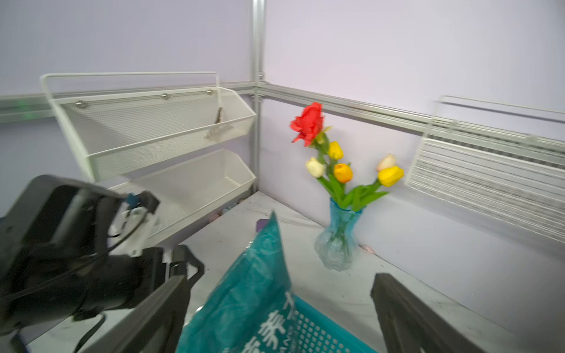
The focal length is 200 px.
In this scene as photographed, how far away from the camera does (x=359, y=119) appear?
50.4 centimetres

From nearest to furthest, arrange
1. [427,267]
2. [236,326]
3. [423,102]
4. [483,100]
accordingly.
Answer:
[236,326], [483,100], [423,102], [427,267]

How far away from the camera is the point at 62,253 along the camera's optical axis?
0.185m

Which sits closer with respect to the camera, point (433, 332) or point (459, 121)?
point (433, 332)

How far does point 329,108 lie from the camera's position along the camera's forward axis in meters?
0.526

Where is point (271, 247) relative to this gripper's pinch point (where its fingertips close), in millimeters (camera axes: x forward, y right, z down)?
(138, -10, 31)

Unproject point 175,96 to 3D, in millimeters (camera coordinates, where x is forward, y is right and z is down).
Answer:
(462, -242, -167)

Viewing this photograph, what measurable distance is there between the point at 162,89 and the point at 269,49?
13.32 inches

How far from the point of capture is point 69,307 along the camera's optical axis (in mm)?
195

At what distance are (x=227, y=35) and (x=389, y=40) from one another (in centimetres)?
40.5

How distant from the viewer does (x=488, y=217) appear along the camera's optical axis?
40.5 cm

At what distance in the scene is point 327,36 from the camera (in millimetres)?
496

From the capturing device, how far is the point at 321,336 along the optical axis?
354 mm

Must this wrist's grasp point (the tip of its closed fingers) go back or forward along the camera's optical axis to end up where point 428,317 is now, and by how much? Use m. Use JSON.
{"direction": "back", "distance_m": 0.030}

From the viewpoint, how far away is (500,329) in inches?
17.83

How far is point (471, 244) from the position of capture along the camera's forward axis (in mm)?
438

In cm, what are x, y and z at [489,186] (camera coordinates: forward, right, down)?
(38.8, 41.3, 2.5)

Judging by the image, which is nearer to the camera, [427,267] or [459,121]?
[459,121]

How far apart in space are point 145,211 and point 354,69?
20.23 inches

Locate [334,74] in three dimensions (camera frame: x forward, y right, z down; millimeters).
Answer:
(513, 143, -240)

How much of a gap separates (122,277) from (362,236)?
583 mm

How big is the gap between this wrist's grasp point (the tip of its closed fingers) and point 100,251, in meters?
0.221

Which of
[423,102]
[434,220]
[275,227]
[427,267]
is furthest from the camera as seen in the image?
[427,267]

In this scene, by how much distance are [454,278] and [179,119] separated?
76.3cm

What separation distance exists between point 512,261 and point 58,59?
906mm

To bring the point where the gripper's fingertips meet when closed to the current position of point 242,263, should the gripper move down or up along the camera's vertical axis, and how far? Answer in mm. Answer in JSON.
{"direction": "down", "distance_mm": 44}
